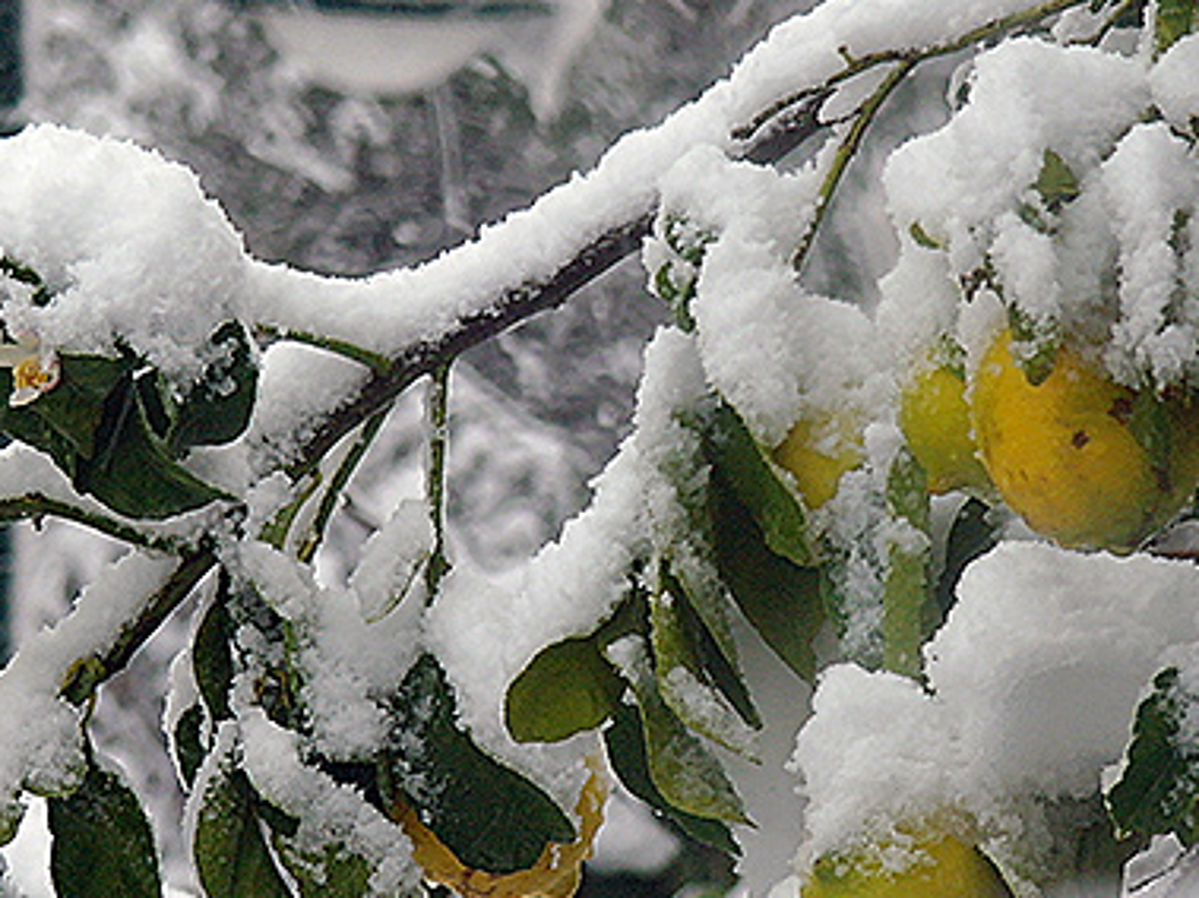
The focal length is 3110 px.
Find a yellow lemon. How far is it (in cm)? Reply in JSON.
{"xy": [523, 880], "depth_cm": 102.1}
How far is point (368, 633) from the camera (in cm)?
100.9
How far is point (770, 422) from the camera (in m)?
0.945
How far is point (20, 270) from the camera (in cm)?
97.1
